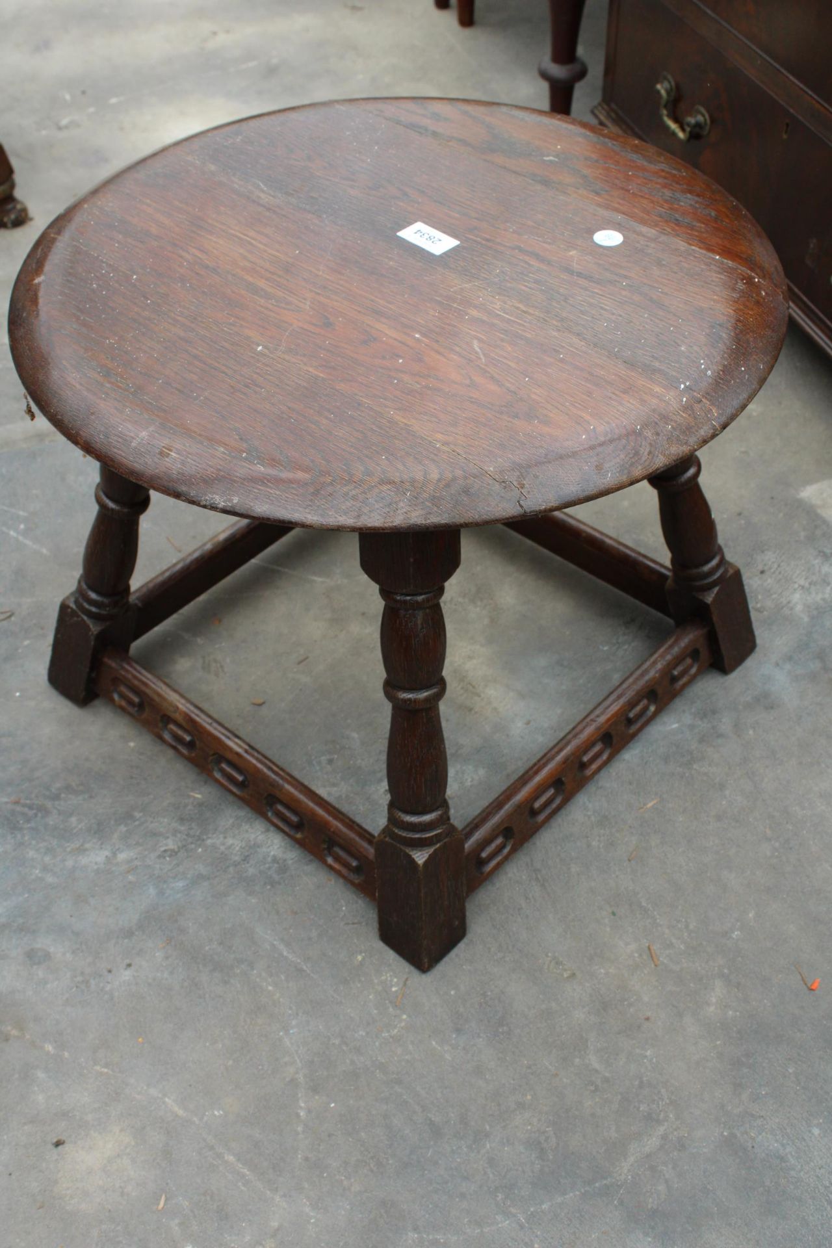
the carved stretcher rail at 241,769 camera depth (m)	1.6
